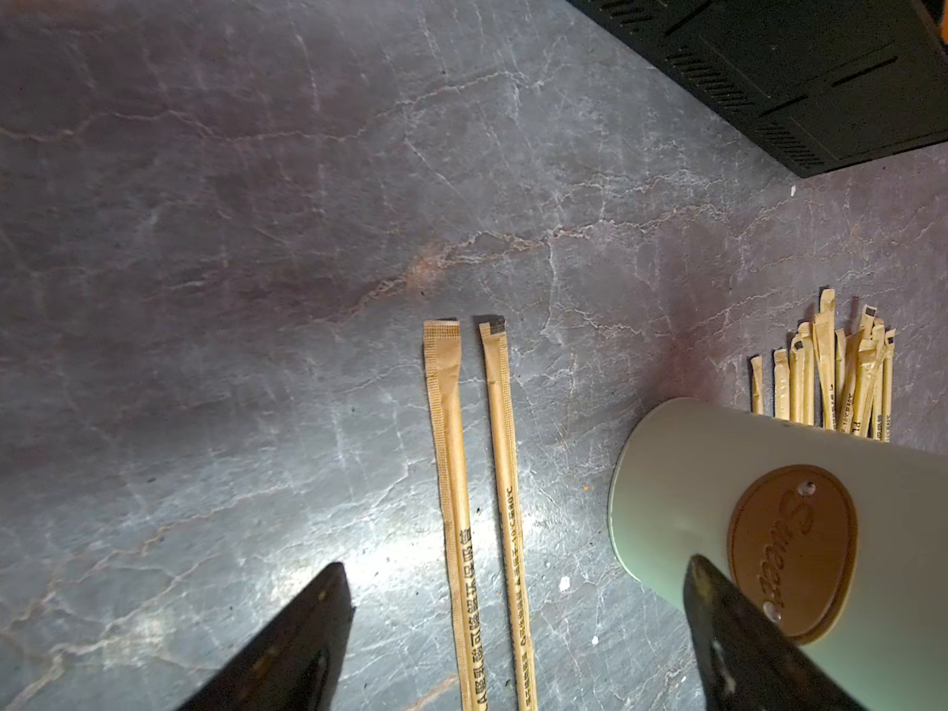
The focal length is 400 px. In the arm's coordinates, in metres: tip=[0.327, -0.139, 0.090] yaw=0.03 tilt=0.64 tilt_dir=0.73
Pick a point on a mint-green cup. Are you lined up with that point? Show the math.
Mint-green cup: at (678, 480)
Spot straight below the gripper: (421, 472)
Offset right in the image ≈ 0.111 m
Offset up in the image ≈ -0.012 m
Image right, in the arm's axes = (cos(yaw), sin(yaw)) = (cos(0.03), sin(0.03)) = (1.000, 0.030)
Image up, in the arm's axes = (-sin(yaw), cos(yaw)) = (-0.030, 1.000)
Move = offset right × image right + offset up × image up = 0.111 × (1.000, 0.030) + (-0.012) × (-0.030, 1.000) = (0.111, -0.009) m
Goal = tip + move = (0.327, -0.139) + (0.111, -0.009) = (0.438, -0.148) m
Length of the move = √(0.111² + (-0.009)²) = 0.111 m
Lined up (within 0.02 m)? 0.111 ≥ 0.02, so no
